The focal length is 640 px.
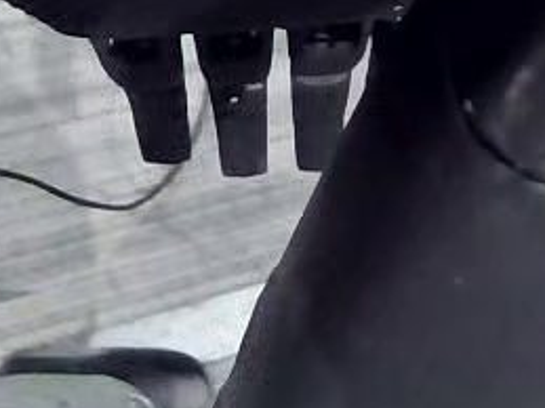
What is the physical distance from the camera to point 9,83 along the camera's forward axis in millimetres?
622

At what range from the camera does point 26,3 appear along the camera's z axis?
0.267 feet

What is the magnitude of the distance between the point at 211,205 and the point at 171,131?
0.496 metres

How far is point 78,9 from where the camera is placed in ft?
0.271

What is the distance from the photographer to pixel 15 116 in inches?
24.52

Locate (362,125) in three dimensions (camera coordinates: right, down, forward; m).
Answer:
(0.009, -0.008, 0.063)

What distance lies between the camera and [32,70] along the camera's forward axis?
0.625m

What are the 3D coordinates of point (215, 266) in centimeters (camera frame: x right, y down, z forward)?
(-5.7, 6.3, 65.6)

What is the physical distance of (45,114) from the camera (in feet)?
2.059

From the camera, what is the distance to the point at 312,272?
2.75 inches

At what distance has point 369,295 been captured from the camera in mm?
63

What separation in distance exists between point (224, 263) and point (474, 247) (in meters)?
0.609

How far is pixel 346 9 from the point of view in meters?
0.081

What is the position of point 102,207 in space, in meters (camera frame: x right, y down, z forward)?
(-0.167, 0.002, 0.636)
